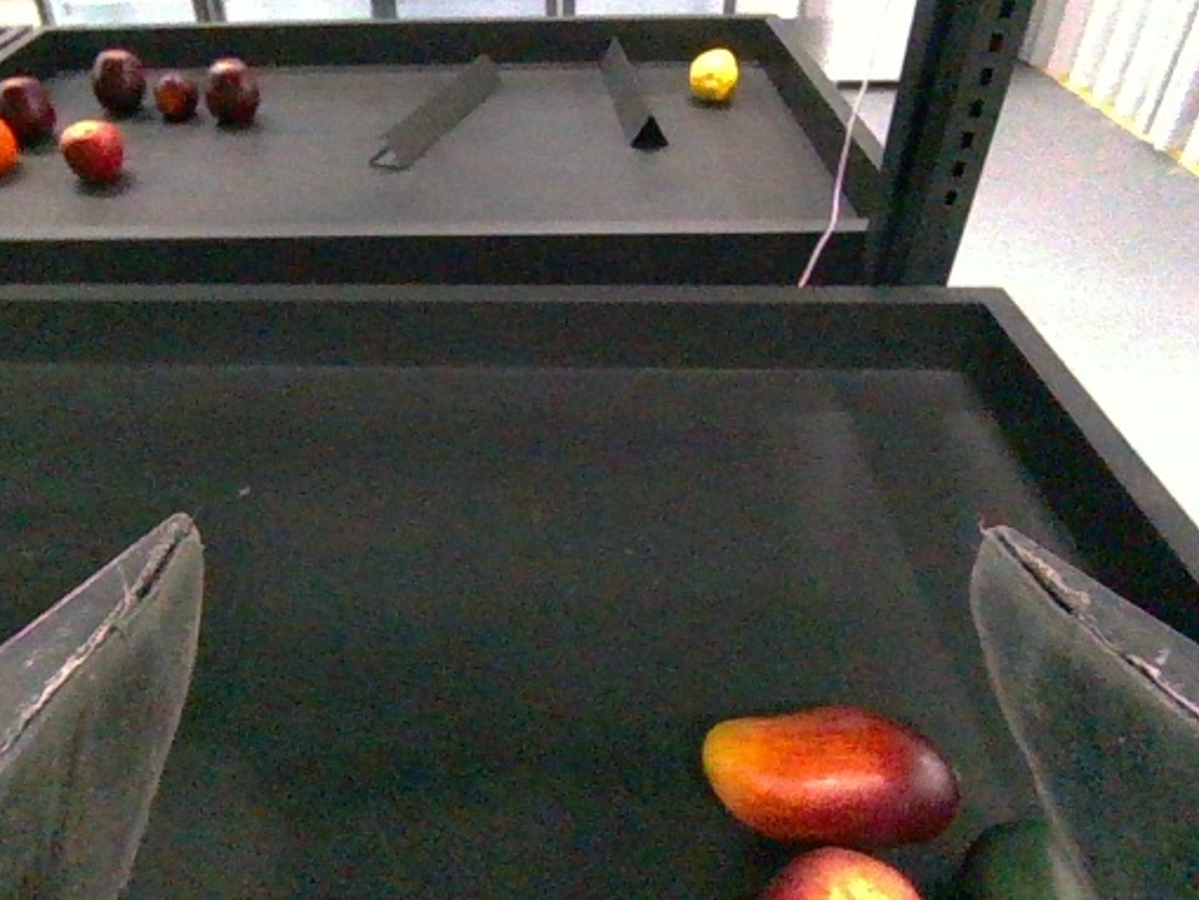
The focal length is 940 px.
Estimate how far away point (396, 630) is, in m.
0.599
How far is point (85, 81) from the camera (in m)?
1.537
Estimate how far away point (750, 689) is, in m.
0.556
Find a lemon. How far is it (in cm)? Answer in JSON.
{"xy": [714, 69], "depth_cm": 136.8}
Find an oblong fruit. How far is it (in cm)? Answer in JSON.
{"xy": [825, 776], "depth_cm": 45.8}
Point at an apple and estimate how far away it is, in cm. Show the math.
Position in the image: (93, 144)
Edges: (62, 151), (123, 151)
Apparent span = 123 - 62 = 61 px
Real span ≈ 7.3 cm
Distance = focal length · real span / apparent span = 940 · 7.3 / 61 = 112.5 cm
